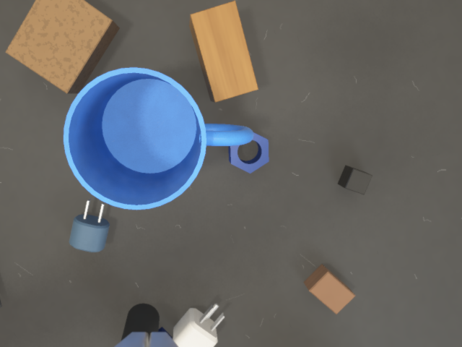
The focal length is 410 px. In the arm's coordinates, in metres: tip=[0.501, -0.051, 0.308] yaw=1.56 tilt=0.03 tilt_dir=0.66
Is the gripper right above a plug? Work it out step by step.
Plug: at (197, 328)
Where the gripper would land: (172, 175)
Gap right in the image ≈ 0.022 m
Gap up in the image ≈ -0.131 m
Image right, in the arm's axes = (cos(yaw), sin(yaw)) = (cos(1.56), sin(1.56)) = (0.011, 1.000)
Image up, in the arm's axes = (-sin(yaw), cos(yaw)) = (-1.000, 0.011)
Move = gap right · image right + gap up · image up = 0.022 · (0.011, 1.000) + (-0.131) · (-1.000, 0.011) = (0.131, 0.021) m
Goal = tip + move = (0.501, -0.051) + (0.131, 0.021) = (0.632, -0.030) m
Length of the move = √(0.131² + 0.021²) = 0.133 m
Lined up (within 0.02 m)? 0.133 ≥ 0.02, so no
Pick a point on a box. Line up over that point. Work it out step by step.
Box: at (63, 41)
Where the gripper would land: (172, 175)
Gap right in the image ≈ -0.079 m
Gap up in the image ≈ 0.109 m
Image right, in the arm's axes = (cos(yaw), sin(yaw)) = (cos(1.56), sin(1.56)) = (0.011, 1.000)
Image up, in the arm's axes = (-sin(yaw), cos(yaw)) = (-1.000, 0.011)
Move = gap right · image right + gap up · image up = -0.079 · (0.011, 1.000) + 0.109 · (-1.000, 0.011) = (-0.110, -0.078) m
Goal = tip + move = (0.501, -0.051) + (-0.110, -0.078) = (0.391, -0.129) m
Length of the move = √((-0.110)² + (-0.078)²) = 0.135 m
Lined up before the move (within 0.02 m)? 0.135 ≥ 0.02, so no
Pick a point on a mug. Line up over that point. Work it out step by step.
Mug: at (140, 138)
Where the gripper would land: (172, 175)
Gap right in the image ≈ -0.026 m
Gap up in the image ≈ 0.034 m
Image right, in the arm's axes = (cos(yaw), sin(yaw)) = (cos(1.56), sin(1.56)) = (0.011, 1.000)
Image up, in the arm's axes = (-sin(yaw), cos(yaw)) = (-1.000, 0.011)
Move = gap right · image right + gap up · image up = -0.026 · (0.011, 1.000) + 0.034 · (-1.000, 0.011) = (-0.034, -0.026) m
Goal = tip + move = (0.501, -0.051) + (-0.034, -0.026) = (0.467, -0.077) m
Length of the move = √((-0.034)² + (-0.026)²) = 0.043 m
Lined up before the move (within 0.02 m)? 0.043 ≥ 0.02, so no
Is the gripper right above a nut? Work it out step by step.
Nut: at (254, 161)
Where the gripper would land: (172, 175)
Gap right in the image ≈ 0.071 m
Gap up in the image ≈ 0.015 m
Image right, in the arm's axes = (cos(yaw), sin(yaw)) = (cos(1.56), sin(1.56)) = (0.011, 1.000)
Image up, in the arm's axes = (-sin(yaw), cos(yaw)) = (-1.000, 0.011)
Move = gap right · image right + gap up · image up = 0.071 · (0.011, 1.000) + 0.015 · (-1.000, 0.011) = (-0.014, 0.071) m
Goal = tip + move = (0.501, -0.051) + (-0.014, 0.071) = (0.487, 0.020) m
Length of the move = √((-0.014)² + 0.071²) = 0.072 m
Lined up (within 0.02 m)? 0.072 ≥ 0.02, so no
